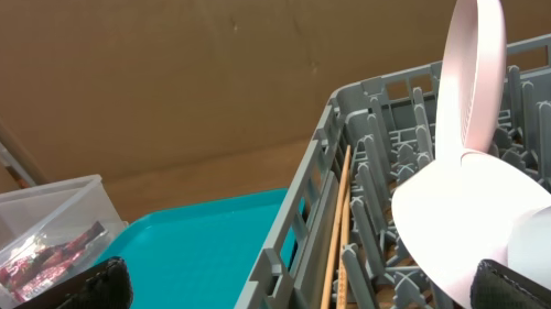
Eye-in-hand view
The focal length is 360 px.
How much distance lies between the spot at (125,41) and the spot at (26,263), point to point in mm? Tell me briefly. Around 403 millimeters, point to point.
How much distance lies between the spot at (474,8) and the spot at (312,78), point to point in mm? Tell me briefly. Around 331 millimeters, point to point.
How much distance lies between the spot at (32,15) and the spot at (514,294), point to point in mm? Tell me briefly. Around 857 millimeters, point to point.
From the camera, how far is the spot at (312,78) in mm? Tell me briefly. 595 millimeters or so.
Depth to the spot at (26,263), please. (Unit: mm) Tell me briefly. 442 millimeters.
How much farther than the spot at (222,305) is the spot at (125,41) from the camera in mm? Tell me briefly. Approximately 303 millimeters.
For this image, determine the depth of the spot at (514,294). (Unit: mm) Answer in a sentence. Its depth is about 74 millimeters.
